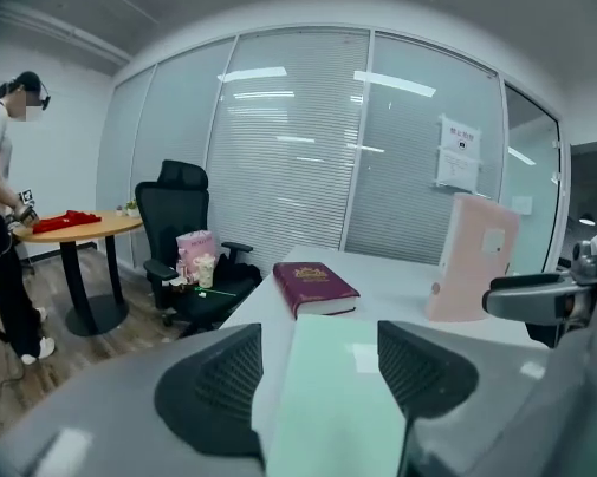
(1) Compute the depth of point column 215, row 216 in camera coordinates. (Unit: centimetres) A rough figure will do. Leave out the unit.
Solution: 128
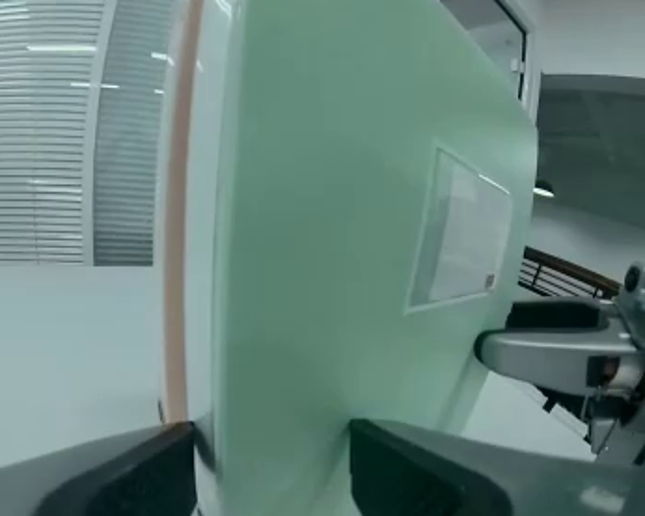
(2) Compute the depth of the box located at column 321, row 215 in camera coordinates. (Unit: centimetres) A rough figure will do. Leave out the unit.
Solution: 7
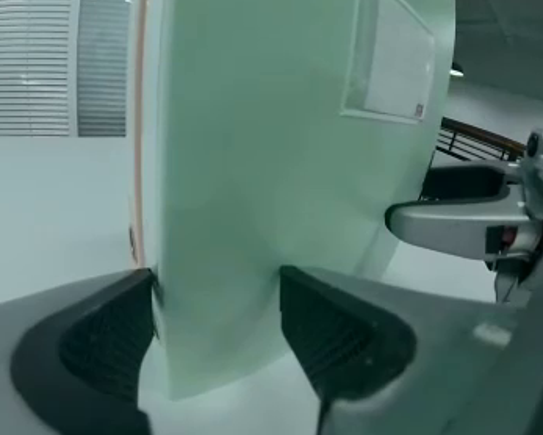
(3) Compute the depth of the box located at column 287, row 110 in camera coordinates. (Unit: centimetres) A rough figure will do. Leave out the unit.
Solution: 7
